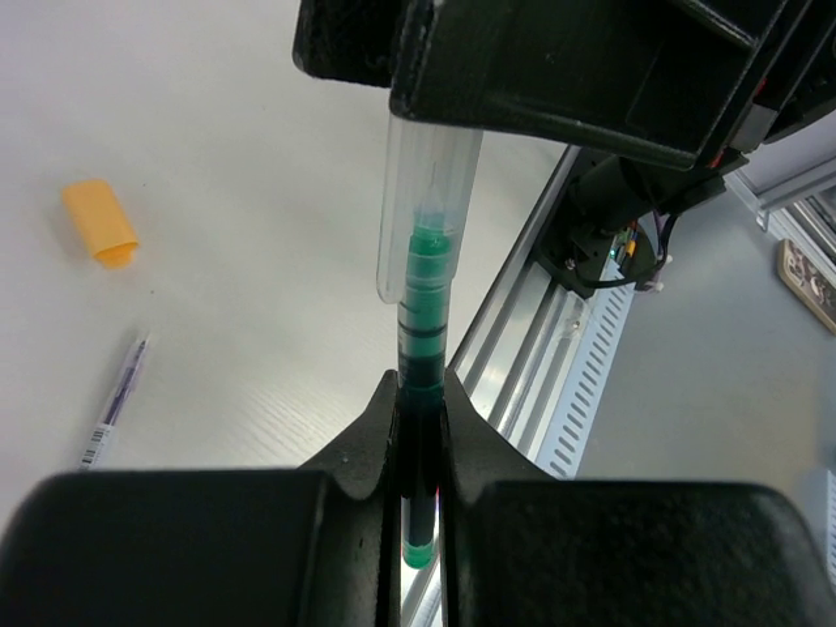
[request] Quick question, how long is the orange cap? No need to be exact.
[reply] 0.05 m.
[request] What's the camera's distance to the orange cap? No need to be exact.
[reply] 0.26 m.
